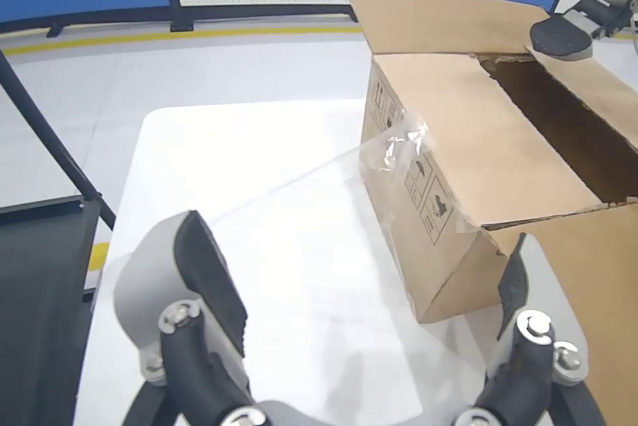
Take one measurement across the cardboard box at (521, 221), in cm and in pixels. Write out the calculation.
True size ≈ 32.5 cm
Endpoints: (440, 319), (632, 90)
Apparent size = √((632 − 440)² + (319 − 90)²) = 299 px
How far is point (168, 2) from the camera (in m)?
1.804
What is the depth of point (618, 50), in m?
2.582
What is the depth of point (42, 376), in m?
0.427
